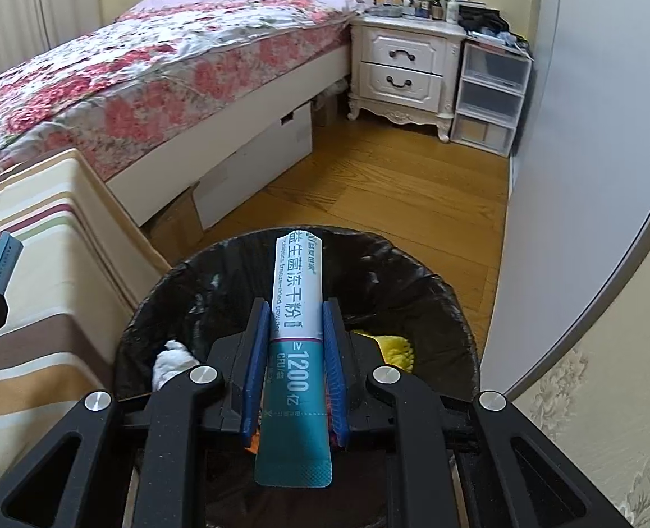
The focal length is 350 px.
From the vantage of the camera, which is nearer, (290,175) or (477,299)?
(477,299)

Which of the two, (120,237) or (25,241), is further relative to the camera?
(120,237)

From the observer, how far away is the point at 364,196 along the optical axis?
126.3cm

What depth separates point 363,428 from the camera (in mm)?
70

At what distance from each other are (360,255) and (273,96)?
0.973 meters

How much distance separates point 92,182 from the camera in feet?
1.059

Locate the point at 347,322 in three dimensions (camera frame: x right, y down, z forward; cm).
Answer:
(2.3, 5.8, 33.9)

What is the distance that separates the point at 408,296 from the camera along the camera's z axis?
30.1 centimetres

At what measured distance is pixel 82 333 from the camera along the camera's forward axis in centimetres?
17.6

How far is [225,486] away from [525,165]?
1.235 meters

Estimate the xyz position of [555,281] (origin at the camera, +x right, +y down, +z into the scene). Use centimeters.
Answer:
(37.6, 4.0, 47.4)

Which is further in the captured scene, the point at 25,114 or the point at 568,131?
the point at 568,131

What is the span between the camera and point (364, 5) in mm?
1399

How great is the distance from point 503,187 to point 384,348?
1.305m

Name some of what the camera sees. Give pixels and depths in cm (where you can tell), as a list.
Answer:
- open trash bin (442, 289): 27.3 cm
- grey wardrobe door (605, 87)
- white wad (173, 359): 23.7 cm

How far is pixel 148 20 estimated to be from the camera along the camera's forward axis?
134.2cm

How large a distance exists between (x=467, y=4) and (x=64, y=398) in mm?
1903

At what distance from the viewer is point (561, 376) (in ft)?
1.066
